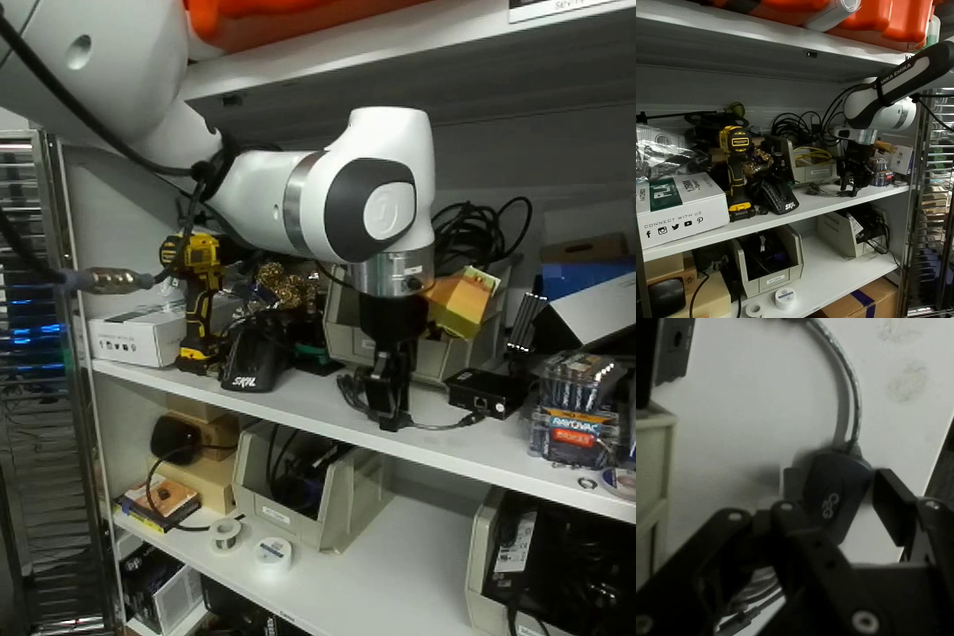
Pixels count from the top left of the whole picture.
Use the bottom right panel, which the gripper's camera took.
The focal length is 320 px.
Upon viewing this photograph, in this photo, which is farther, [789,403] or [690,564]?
[789,403]

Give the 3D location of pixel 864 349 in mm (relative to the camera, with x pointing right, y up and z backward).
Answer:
(31, 58, -148)

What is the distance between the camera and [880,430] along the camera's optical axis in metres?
0.160

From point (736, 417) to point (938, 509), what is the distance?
0.105m

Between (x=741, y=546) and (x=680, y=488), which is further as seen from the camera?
(x=680, y=488)

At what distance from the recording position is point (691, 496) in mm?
190

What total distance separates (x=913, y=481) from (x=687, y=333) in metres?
0.131

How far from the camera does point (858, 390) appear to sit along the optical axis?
0.500 feet

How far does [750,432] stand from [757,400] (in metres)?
0.017

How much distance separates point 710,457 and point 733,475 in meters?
0.016

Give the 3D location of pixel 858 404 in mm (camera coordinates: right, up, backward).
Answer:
(30, 34, -154)

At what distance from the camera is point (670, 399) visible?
169 millimetres

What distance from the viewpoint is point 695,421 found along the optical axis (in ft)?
0.565

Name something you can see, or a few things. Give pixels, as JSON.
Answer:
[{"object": "thin grey cord", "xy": [855, 397]}]

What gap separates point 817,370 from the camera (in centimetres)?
15.4

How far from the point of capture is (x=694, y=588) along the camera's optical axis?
0.084 meters

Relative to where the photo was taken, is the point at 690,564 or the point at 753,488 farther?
the point at 753,488

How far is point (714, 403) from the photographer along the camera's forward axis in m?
0.167
